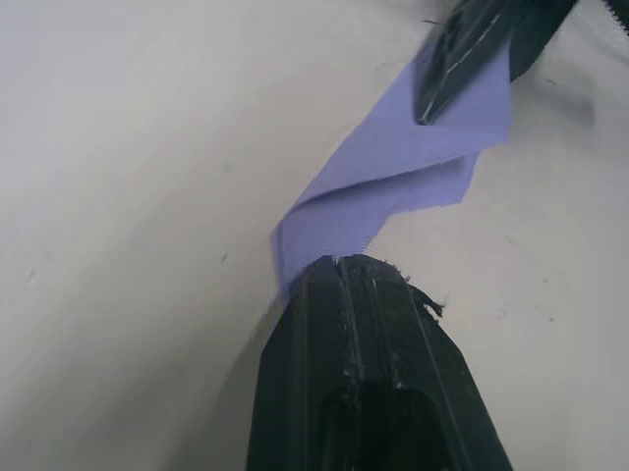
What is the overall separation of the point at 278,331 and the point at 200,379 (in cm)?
2.2

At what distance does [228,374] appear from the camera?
0.08 m

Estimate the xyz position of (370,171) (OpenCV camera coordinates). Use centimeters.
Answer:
(1.6, -1.9, 11.6)

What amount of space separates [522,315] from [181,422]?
93mm

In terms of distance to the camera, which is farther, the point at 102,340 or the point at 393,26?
the point at 393,26

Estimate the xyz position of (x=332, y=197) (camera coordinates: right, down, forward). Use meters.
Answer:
(0.005, -0.010, 0.109)

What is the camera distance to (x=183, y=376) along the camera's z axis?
81 mm

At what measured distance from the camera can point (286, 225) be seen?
0.10 m

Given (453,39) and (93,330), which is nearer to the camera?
(93,330)

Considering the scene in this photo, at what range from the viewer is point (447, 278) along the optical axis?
0.11 meters

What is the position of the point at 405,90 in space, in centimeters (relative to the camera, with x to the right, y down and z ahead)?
(3.0, -4.9, 13.0)

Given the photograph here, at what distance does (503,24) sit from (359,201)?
6.8cm

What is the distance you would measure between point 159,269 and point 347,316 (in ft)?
0.17

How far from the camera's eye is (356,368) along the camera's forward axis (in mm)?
58

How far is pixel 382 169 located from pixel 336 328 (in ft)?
0.22

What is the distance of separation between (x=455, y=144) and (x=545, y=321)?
60 millimetres

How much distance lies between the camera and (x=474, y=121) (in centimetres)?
12.9

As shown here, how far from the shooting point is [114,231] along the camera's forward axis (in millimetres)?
94

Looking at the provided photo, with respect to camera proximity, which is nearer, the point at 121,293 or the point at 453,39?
the point at 121,293

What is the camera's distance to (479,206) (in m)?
0.12

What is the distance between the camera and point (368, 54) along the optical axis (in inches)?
5.39
